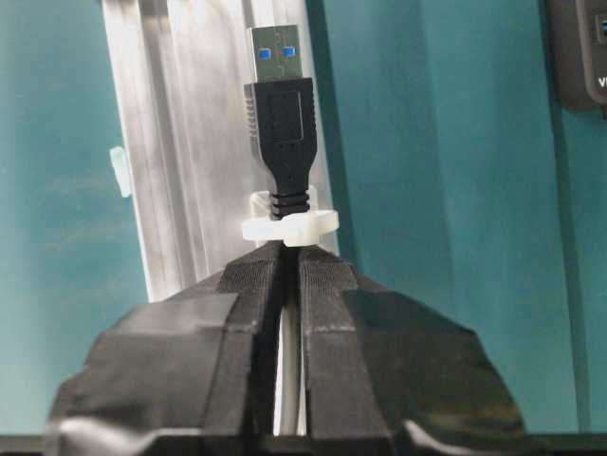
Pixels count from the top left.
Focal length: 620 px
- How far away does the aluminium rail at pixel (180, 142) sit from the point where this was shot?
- Along the camera's viewing axis, the aluminium rail at pixel (180, 142) is 18.4 centimeters out.
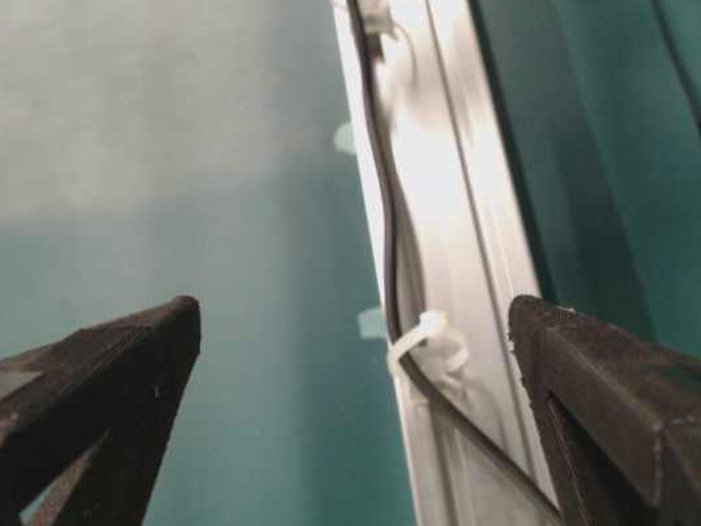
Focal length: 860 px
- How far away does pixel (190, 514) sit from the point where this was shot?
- Along the camera's viewing axis, pixel (190, 514) is 32.8 centimeters out.
